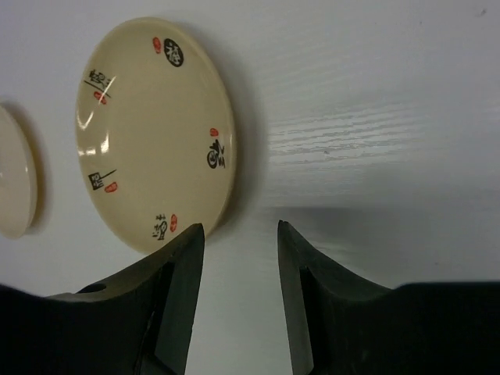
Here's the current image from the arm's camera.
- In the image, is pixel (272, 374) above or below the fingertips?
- below
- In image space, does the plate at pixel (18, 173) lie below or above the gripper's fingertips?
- above
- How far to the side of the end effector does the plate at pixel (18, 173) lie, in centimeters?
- left 24.6 cm
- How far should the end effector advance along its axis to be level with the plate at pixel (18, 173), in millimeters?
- 146 mm
